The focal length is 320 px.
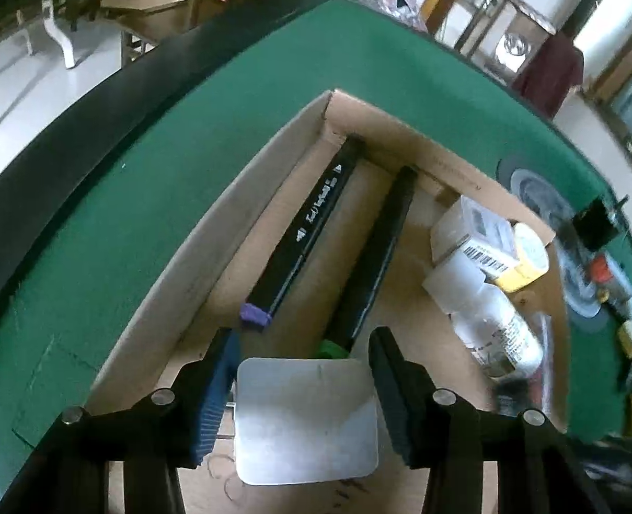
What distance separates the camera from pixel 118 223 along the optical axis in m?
0.13

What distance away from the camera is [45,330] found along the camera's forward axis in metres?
0.10

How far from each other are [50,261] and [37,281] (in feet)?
0.04

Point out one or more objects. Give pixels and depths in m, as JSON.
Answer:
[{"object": "green bench", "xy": [101, 236], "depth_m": 0.124}, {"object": "green-capped marker", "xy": [372, 257], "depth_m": 0.148}, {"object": "purple-capped marker", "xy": [310, 226], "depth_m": 0.146}]

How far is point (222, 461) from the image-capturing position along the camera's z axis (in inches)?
3.99

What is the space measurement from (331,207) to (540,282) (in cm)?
15.6

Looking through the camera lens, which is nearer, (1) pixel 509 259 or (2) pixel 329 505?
(2) pixel 329 505

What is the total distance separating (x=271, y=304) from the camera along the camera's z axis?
0.12 meters

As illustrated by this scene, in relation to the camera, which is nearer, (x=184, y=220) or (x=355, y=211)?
(x=184, y=220)

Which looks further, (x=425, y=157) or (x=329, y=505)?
(x=425, y=157)

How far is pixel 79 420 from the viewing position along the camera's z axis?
0.181ft

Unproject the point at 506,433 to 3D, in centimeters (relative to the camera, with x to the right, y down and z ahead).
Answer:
(4.8, 4.3, 6.1)

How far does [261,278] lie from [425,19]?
6.910 ft

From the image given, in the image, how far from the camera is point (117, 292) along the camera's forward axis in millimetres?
117

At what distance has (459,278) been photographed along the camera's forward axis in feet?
0.48

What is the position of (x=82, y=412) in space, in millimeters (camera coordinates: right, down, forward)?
(-59, 40, 58)

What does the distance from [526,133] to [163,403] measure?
1.780ft

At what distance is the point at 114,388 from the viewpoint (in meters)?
0.08
